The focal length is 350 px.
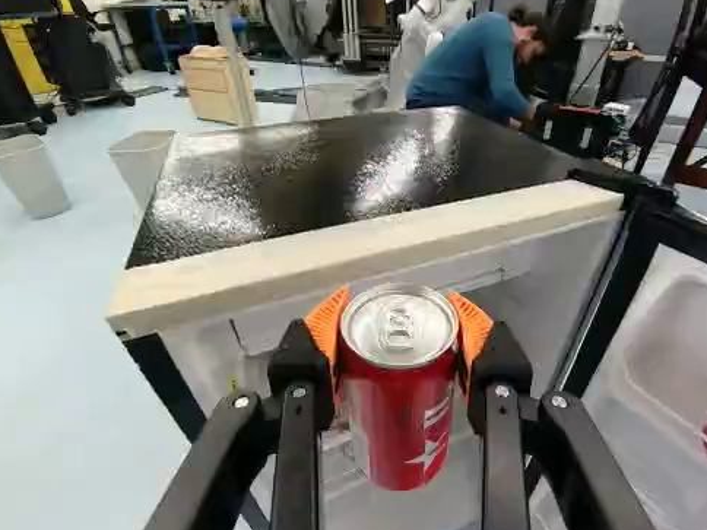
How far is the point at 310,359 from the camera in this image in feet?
0.449

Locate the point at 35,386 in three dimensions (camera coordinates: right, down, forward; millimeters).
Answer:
(-935, 358, 1178)

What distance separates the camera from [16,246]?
6.133 ft

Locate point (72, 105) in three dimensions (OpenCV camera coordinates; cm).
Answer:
(-299.3, -172.1, 407.1)

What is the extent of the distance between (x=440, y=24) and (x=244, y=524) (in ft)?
8.013

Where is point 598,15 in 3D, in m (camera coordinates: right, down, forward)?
(1.087, -1.119, 1.350)

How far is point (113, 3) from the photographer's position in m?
5.335

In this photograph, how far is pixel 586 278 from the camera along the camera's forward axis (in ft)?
1.236

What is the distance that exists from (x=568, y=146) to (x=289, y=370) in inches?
65.32

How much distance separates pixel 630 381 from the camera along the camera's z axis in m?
0.310

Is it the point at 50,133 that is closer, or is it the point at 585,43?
the point at 585,43

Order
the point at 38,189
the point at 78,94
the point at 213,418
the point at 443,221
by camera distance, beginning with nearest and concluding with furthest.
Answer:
the point at 213,418, the point at 443,221, the point at 38,189, the point at 78,94

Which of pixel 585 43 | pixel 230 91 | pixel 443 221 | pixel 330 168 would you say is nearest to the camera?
pixel 443 221

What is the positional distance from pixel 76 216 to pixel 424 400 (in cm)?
246.1

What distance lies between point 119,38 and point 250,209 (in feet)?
24.689

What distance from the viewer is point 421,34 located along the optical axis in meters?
2.054

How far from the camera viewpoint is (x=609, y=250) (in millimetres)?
344

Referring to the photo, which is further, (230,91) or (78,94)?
(78,94)

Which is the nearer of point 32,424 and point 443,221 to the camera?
point 443,221

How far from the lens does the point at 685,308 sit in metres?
0.286

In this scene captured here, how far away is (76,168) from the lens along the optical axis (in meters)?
2.690

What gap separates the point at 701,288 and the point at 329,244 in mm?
330

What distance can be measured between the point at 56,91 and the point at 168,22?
238.0 cm
